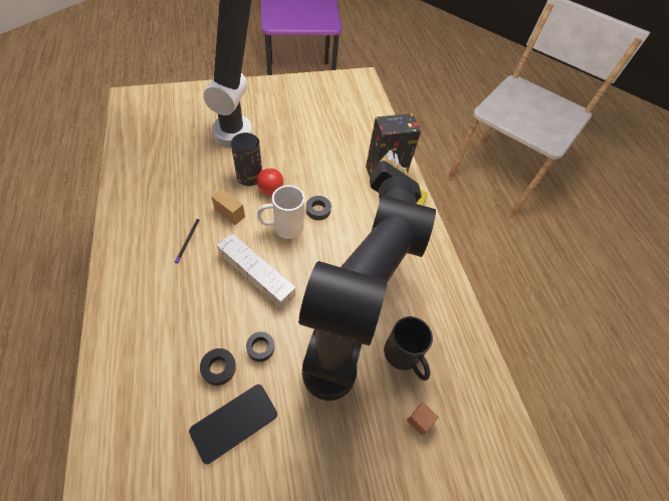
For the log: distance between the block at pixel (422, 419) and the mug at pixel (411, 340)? 0.156 m
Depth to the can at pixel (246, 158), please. 0.941 m
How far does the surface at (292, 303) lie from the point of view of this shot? 0.868 m
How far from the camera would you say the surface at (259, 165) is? 0.989 m
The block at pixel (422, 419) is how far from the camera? 0.733 m
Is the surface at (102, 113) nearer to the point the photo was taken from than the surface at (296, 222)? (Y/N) N
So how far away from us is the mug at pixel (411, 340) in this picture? 0.841 m
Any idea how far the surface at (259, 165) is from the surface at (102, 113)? 1.948 m
